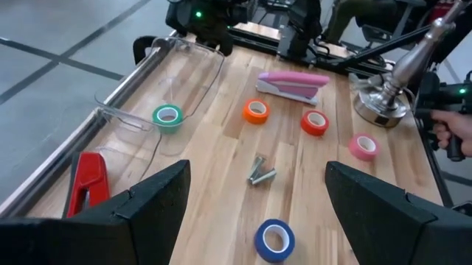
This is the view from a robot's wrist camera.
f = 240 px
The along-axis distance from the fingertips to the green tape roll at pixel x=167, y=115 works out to 0.41m.
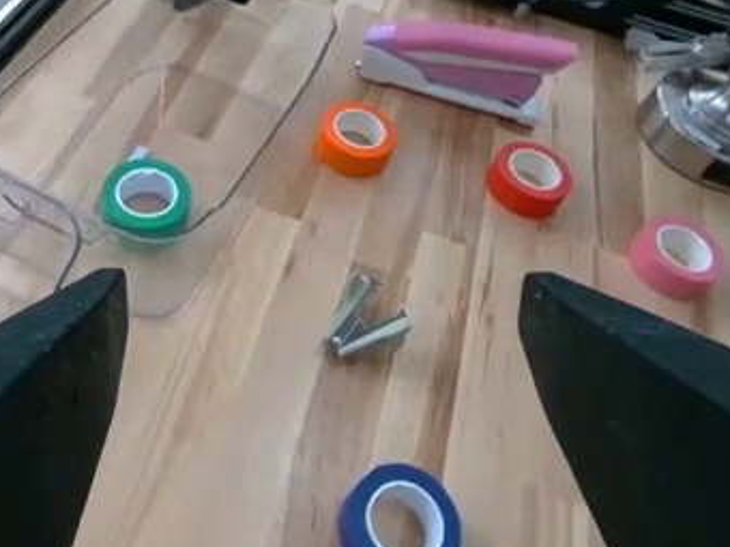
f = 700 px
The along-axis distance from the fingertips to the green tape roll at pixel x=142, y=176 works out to 0.37m.
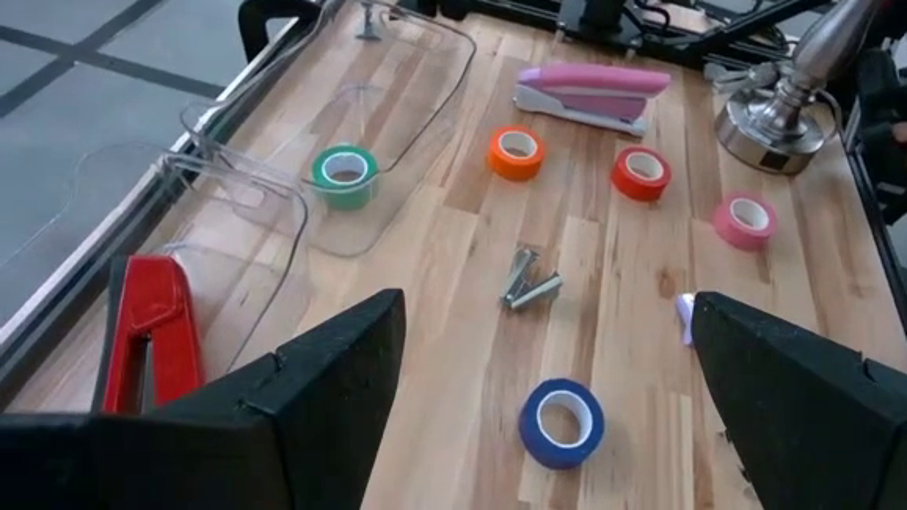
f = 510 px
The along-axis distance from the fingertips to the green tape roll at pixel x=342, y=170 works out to 0.39m.
